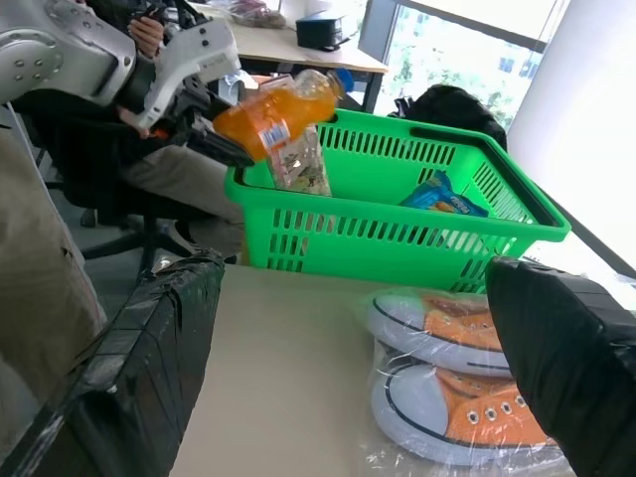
Estimate the camera's range to the label-wrapped orange drink bottle @ (273, 111). Reply in plain English. Depth: 39.1 cm.
Looking at this photo, what's the depth of pixel (480, 365)? Reply in plain English. Around 34.2 cm.
Pick the farther one: pixel (455, 250) or pixel (440, 148). Reply in plain English. That would be pixel (440, 148).
Determine whether pixel (148, 151) is positioned farther from the camera than pixel (313, 151). Yes
Compare the depth of pixel (565, 370) and pixel (231, 178); which is closer to the camera? Reply in plain English. pixel (565, 370)
